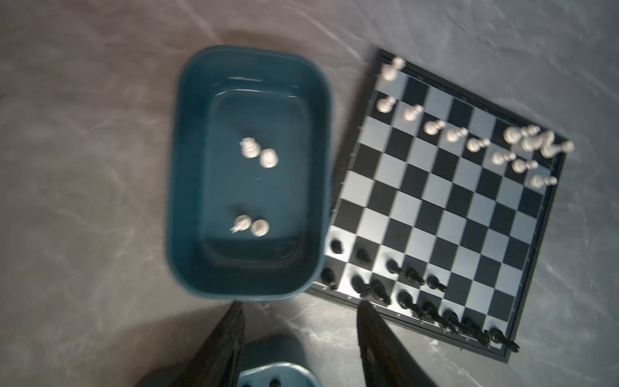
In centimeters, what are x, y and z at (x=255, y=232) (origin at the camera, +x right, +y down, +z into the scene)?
(-6.0, 5.2, 28.1)

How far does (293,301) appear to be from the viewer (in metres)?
0.294

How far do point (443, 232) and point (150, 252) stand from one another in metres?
0.387

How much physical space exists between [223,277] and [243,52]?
0.234 meters

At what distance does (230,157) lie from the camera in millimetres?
285

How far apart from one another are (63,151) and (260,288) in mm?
290

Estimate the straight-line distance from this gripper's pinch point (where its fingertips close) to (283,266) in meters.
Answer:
0.194

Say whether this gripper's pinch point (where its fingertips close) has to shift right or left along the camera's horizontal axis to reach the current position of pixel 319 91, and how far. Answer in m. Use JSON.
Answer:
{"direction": "right", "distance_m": 0.021}

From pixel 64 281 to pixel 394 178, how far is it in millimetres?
432

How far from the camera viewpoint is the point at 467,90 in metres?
0.329

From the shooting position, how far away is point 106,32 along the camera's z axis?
276mm

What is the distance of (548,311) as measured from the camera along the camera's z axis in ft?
1.101

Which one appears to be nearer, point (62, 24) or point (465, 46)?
point (62, 24)

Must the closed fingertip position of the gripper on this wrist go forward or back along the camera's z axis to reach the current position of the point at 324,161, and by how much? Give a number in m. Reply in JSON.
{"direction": "forward", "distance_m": 0.146}

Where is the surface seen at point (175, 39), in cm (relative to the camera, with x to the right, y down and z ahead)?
(-16.6, -18.4, 28.5)

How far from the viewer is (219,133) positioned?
0.930 ft

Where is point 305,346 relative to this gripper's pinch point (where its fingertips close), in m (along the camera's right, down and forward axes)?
(0.006, 0.148, 0.201)

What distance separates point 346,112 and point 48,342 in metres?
0.463

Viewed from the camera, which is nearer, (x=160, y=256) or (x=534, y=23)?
(x=160, y=256)

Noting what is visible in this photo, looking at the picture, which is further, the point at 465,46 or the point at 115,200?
the point at 465,46

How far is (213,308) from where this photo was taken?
28.3 centimetres

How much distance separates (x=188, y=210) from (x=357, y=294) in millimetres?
232

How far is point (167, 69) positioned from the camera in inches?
11.14

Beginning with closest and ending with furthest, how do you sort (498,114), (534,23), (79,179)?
(79,179), (498,114), (534,23)

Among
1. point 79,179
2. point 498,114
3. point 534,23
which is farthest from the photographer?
point 534,23

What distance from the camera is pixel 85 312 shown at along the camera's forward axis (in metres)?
0.267

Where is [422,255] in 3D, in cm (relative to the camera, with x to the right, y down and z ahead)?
(16.3, 8.3, 29.2)
